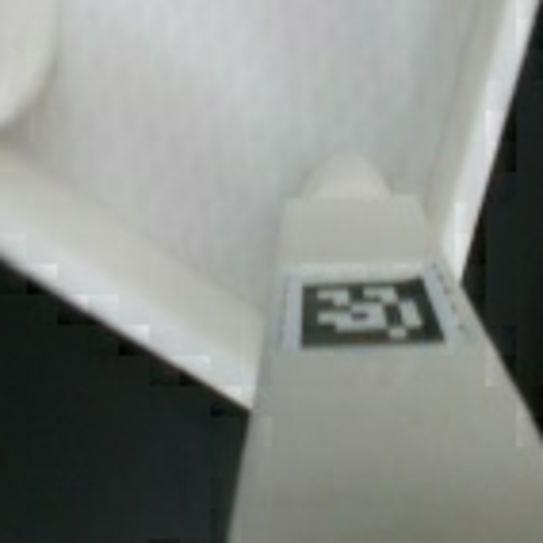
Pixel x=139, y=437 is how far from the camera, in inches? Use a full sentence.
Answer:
The range from the camera to pixel x=139, y=437 is 7.5 in.
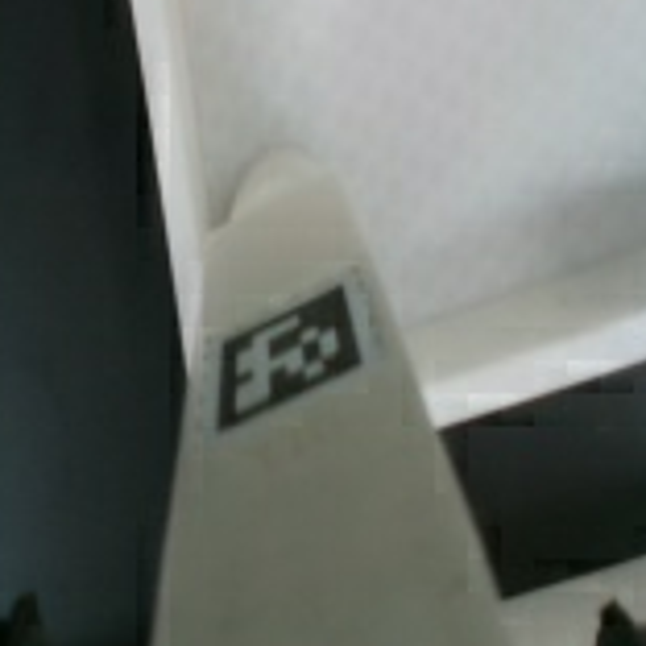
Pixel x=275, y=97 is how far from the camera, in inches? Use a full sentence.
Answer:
The range from the camera to pixel x=275, y=97 is 6.7 in.
